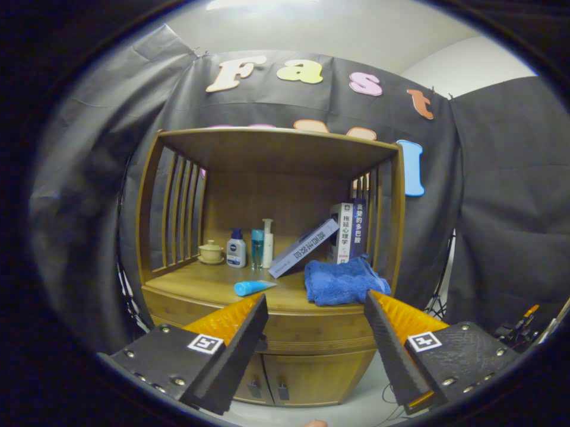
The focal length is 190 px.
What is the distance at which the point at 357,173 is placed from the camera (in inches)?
22.93

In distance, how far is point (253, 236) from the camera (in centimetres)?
60.9

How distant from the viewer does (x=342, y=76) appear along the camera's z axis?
2.301ft

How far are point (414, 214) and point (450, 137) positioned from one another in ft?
1.988

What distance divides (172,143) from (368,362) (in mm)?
821

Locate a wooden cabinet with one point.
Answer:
[314,368]

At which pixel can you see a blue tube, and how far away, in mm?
(252, 287), 386 mm

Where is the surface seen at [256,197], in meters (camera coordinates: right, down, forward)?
(-0.105, -0.065, 0.698)

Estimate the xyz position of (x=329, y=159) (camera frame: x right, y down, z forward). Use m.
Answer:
(0.112, -0.166, 0.486)

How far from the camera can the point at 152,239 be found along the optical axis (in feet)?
2.277

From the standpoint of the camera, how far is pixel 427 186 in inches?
27.81

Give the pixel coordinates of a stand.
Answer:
(519, 326)

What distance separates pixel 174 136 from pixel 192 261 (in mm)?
448

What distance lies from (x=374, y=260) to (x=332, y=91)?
817mm

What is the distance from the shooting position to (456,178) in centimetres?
70.0

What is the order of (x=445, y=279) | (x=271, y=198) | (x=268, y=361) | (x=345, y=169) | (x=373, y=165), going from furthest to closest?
(x=445, y=279), (x=271, y=198), (x=345, y=169), (x=373, y=165), (x=268, y=361)

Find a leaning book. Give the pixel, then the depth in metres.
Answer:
[303, 248], 0.516 metres

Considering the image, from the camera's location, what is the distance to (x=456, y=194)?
0.697 metres

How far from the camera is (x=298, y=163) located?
55.8cm

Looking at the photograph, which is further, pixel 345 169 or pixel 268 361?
pixel 345 169

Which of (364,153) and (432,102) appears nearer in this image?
(364,153)

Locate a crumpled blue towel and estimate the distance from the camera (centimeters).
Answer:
[344, 281], 34.8 centimeters

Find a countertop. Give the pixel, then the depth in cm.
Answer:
[201, 281], 43.8 cm
